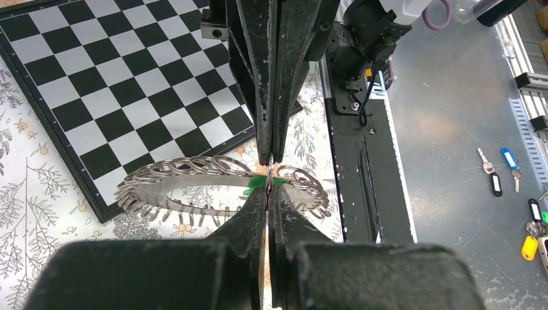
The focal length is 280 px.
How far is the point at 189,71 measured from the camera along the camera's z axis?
1.340 ft

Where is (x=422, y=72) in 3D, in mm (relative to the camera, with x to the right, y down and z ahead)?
(309, -180, 577)

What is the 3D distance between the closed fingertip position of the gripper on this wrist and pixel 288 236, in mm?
69

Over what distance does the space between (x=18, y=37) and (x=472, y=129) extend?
0.78m

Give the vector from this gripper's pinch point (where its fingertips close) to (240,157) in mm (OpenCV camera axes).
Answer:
(-50, -19, 263)

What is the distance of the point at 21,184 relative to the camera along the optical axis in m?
0.33

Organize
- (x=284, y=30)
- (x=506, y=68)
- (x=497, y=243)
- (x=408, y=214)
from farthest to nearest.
(x=506, y=68), (x=497, y=243), (x=408, y=214), (x=284, y=30)

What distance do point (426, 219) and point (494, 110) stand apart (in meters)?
0.34

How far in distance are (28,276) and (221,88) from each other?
32.3 cm

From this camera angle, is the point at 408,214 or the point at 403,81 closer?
the point at 408,214

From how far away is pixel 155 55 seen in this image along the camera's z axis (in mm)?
401

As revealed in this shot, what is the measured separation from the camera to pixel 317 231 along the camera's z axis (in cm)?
8.5

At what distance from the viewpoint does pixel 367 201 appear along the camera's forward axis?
44.7 centimetres

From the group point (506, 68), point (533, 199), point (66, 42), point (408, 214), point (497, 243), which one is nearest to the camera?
point (66, 42)

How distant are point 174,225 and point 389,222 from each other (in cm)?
32.7

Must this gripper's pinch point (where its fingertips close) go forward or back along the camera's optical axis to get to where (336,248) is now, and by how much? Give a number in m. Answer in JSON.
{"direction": "back", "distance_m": 0.116}

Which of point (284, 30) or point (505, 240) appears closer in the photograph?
point (284, 30)

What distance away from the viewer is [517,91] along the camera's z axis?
0.65 metres

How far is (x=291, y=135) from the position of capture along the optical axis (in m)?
0.45

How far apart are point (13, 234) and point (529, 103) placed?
0.98m

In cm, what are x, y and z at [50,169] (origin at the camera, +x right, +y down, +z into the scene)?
(-27.8, 1.4, 33.9)

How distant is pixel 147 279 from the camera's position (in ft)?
0.10

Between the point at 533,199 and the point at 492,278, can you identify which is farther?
the point at 533,199

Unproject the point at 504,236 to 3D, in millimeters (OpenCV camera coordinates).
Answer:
(420, 143, 504)

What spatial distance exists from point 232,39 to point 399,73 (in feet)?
1.60

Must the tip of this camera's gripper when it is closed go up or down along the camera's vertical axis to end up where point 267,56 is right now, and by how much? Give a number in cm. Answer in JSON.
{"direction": "up", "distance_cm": 6.3}

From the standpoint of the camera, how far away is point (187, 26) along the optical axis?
43.2 cm
